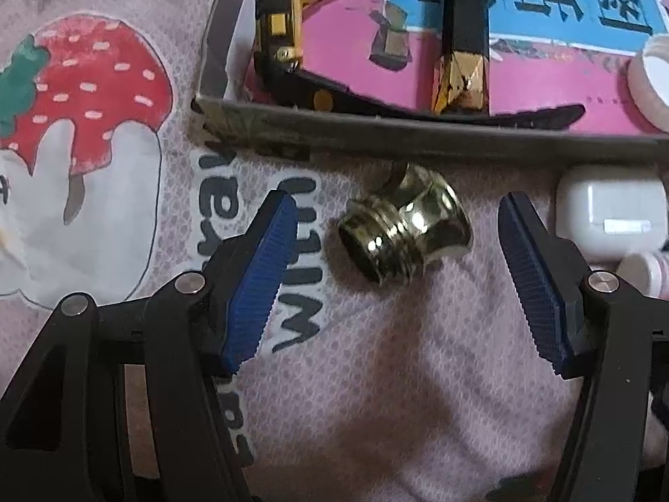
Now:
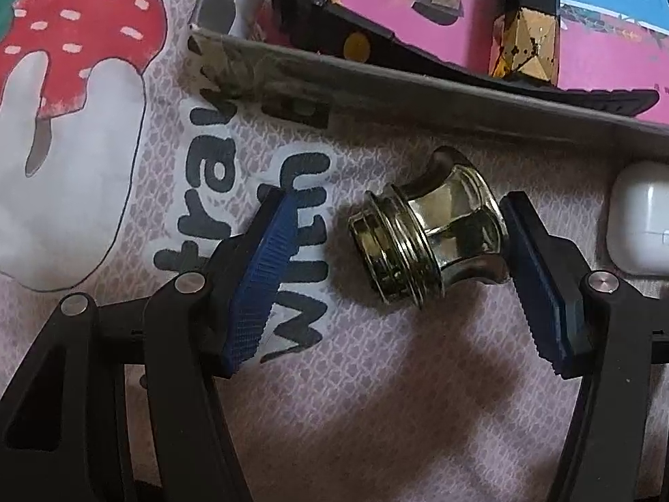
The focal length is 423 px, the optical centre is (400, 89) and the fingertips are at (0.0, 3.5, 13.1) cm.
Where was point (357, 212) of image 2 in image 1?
[345, 216]
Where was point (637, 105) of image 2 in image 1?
[565, 119]
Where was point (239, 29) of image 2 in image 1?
[232, 92]
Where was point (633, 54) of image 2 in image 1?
[565, 73]
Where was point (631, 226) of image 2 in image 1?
[575, 221]
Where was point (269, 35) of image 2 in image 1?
[256, 95]
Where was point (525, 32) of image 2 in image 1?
[457, 71]
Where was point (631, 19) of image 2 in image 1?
[562, 42]
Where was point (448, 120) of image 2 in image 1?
[402, 149]
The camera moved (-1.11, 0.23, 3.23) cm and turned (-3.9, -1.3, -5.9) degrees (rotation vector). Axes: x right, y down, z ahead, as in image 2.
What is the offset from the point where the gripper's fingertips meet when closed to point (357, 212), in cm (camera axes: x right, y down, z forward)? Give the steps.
In image 1: (345, 216)
Lens distortion: too large to triangulate
Estimated depth ≈ 11.8 cm
Right of the camera = (x − centre x) × depth / focal length = (357 − 400) × 11.8 / 423 = -1.2 cm
Down from the camera = (y − centre y) × depth / focal length = (212 − 89) × 11.8 / 423 = 3.4 cm
From the fingertips = (right, down, depth) − fingertips = (-1.2, 3.4, 11.8) − (0.0, 3.5, 13.1) = (-1.2, -0.1, -1.3) cm
Would closing now pinch that exact spot? yes
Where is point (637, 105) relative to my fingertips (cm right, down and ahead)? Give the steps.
In image 1: (565, 119)
Lens distortion: too large to triangulate
Estimated depth ≈ 12.4 cm
Right of the camera ≈ 7.9 cm
Down from the camera ≈ 0.5 cm
From the fingertips = (right, down, depth) − fingertips = (7.9, 0.5, 12.4) − (0.0, 3.5, 13.1) = (7.9, -3.0, -0.7) cm
Would closing now pinch that exact spot? no
